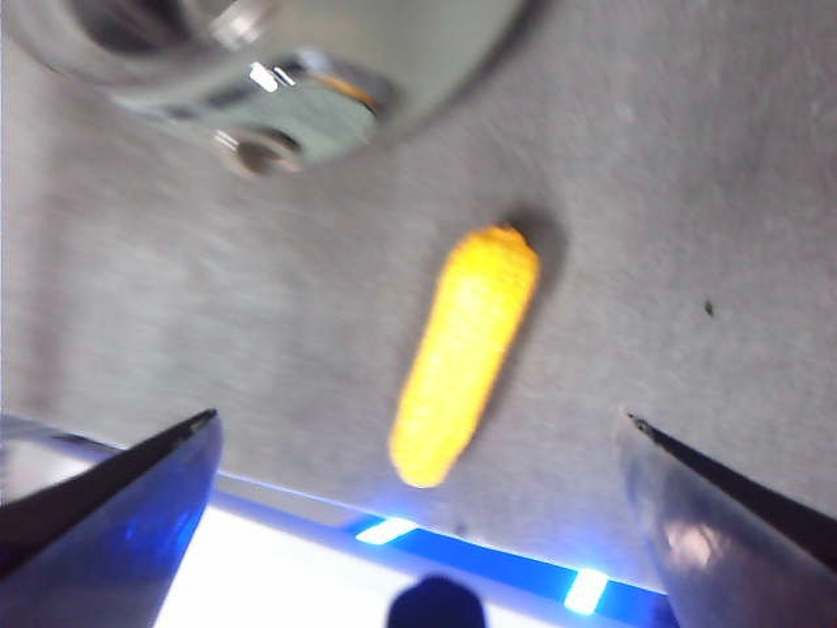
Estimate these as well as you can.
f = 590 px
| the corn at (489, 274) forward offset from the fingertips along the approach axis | 13.1 centimetres |
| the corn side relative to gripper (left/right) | right |
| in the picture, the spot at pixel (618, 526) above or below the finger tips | below |
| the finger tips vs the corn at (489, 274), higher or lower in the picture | lower |
